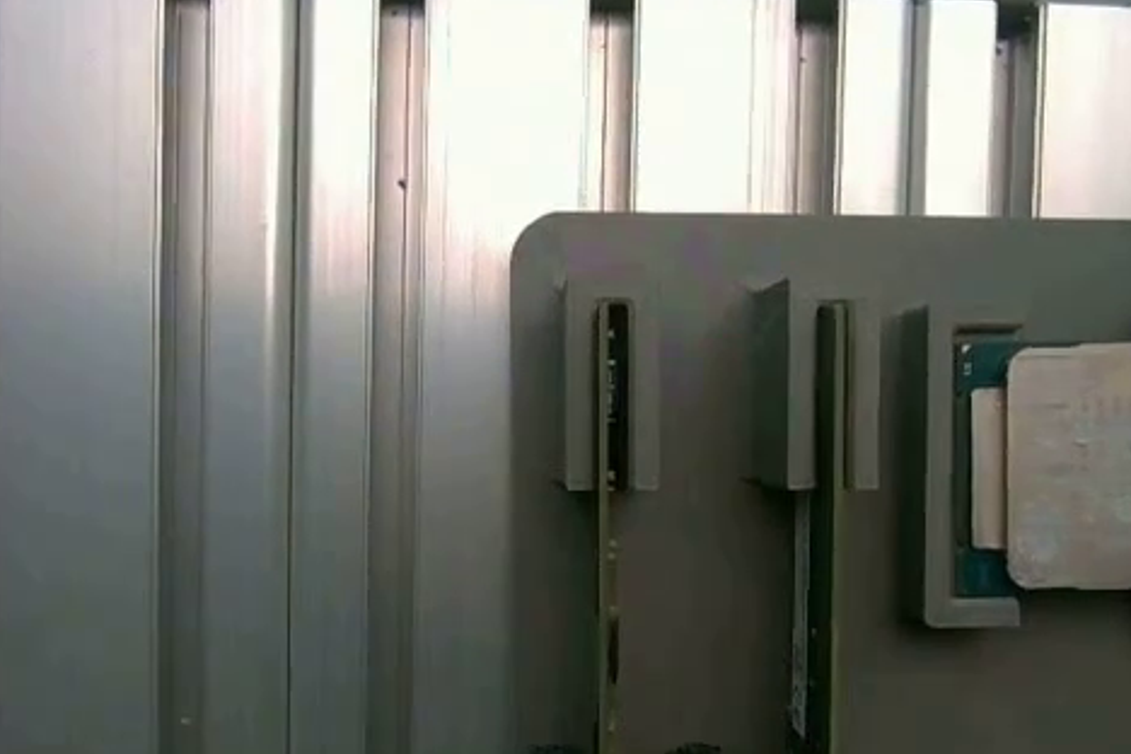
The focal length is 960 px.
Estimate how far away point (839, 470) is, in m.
0.151
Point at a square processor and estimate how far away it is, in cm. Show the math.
Location: (1115, 465)
Opposite edges: (1120, 344), (1120, 588)
Size in pixels = 588 - 344 = 244 px
Physical size ≈ 4.3 cm
Depth = focal length * physical size / size in pixels = 960 * 4.3 / 244 = 16.9 cm
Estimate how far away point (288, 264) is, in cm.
18.1
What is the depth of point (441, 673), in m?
0.182
